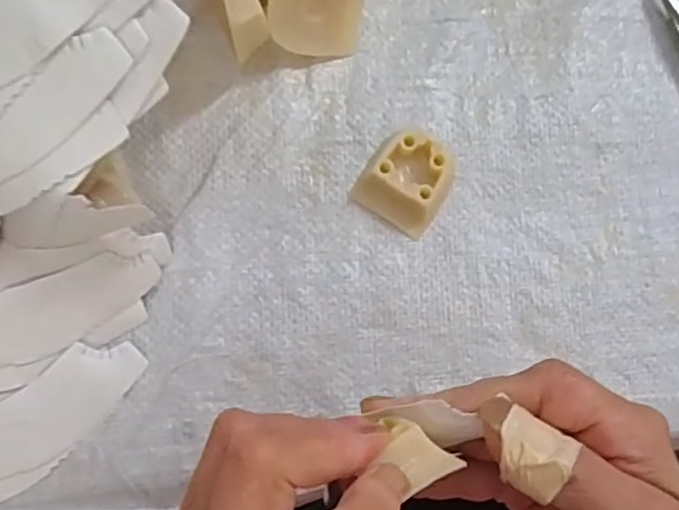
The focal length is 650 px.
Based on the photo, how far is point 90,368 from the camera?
0.903 feet

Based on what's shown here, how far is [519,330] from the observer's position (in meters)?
0.297

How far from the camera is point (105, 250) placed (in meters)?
0.269

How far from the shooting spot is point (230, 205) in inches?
11.91

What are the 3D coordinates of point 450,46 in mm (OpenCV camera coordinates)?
(55, -99, 328)

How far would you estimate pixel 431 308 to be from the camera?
298 mm

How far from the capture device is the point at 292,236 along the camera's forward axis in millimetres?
304

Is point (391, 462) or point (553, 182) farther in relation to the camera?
point (553, 182)

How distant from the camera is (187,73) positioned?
1.056 ft

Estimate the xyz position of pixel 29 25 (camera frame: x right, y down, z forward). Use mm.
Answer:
(-98, -72, 228)

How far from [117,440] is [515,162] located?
22.1 cm

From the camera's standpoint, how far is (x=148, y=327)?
0.288 meters

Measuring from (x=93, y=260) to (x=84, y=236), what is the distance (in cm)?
1.8

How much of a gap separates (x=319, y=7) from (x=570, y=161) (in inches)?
5.40

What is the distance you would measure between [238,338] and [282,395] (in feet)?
0.106

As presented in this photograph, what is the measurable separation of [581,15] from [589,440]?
0.766ft

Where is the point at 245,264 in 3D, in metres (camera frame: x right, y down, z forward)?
(-0.042, 0.006, 0.298)

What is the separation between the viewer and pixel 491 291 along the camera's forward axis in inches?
11.88

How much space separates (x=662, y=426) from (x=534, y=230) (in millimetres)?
136

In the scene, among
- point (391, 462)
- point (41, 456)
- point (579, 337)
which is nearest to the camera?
point (391, 462)

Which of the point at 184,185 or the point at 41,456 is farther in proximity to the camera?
the point at 184,185

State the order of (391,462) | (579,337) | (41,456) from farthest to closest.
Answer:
(579,337) → (41,456) → (391,462)

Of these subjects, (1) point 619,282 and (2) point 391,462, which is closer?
(2) point 391,462
